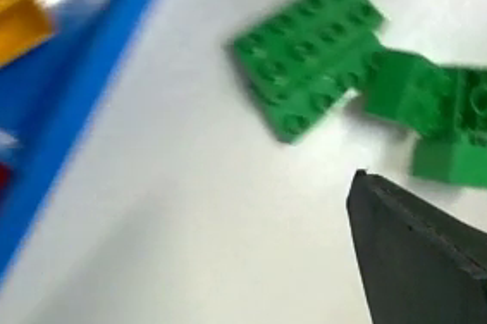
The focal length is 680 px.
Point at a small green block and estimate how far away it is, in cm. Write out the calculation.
Location: (463, 159)
Edges: (458, 185), (465, 134)
Apparent size = √((465 - 458)² + (185 - 134)²) = 51 px
True size ≈ 2.4 cm
Depth = focal length × true size / apparent size = 680 × 2.4 / 51 = 32.0 cm
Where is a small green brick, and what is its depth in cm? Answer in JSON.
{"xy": [410, 90], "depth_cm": 29.5}
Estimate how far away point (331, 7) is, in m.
0.302
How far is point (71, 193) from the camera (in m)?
0.292
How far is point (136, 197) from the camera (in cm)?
29.9
